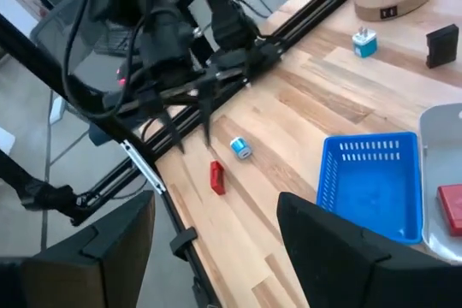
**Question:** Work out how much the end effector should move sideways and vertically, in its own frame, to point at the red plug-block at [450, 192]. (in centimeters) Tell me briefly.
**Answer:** You'd move 30.3 centimetres to the right and 10.2 centimetres down.

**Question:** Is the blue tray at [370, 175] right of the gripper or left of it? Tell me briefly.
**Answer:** Right.

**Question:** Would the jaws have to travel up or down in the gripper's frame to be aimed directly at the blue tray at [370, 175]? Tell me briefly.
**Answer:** It's down.

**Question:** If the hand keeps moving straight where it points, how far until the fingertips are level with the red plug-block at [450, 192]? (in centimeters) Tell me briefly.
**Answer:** About 20.1 centimetres, forward only.

